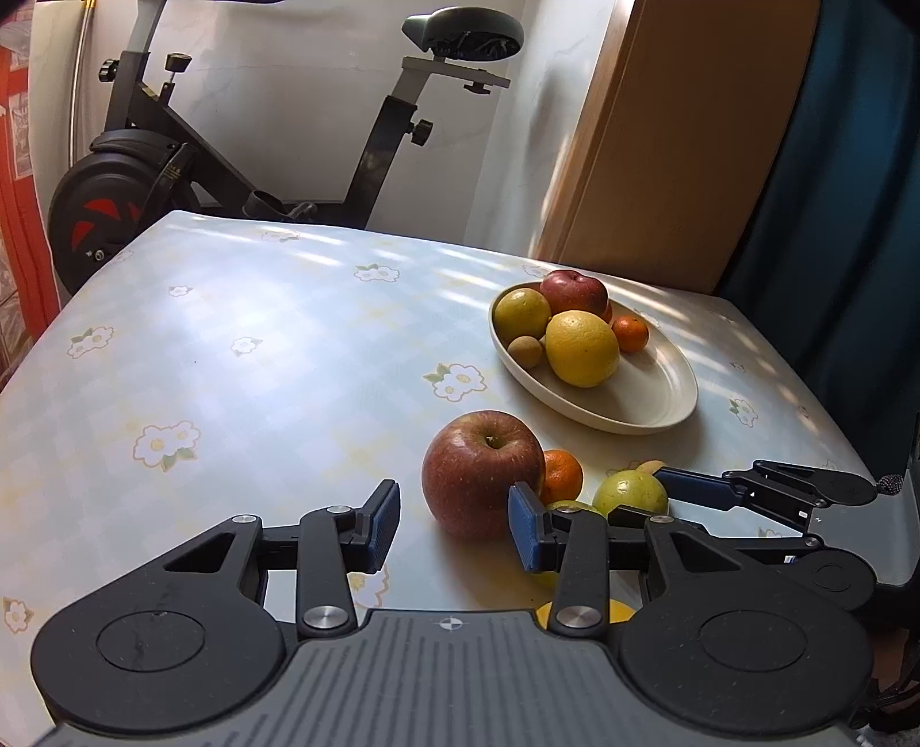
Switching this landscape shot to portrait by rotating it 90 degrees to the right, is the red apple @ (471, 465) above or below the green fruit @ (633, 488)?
Above.
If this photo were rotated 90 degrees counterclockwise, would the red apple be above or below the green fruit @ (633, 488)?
Below.
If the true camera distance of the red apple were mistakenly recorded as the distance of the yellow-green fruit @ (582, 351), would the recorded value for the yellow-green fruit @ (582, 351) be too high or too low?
Too low.
